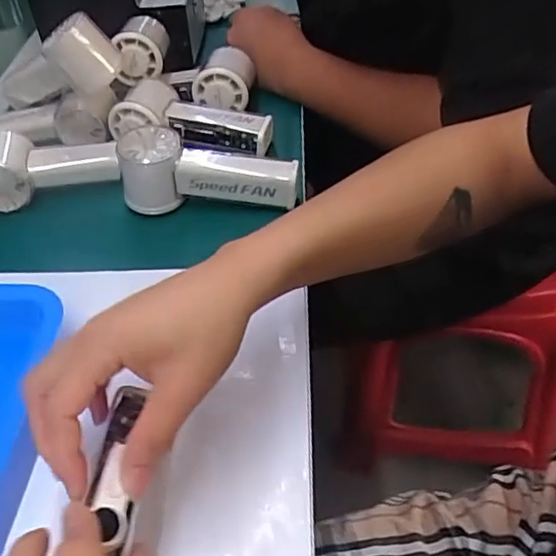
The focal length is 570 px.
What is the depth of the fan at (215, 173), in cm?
47.4
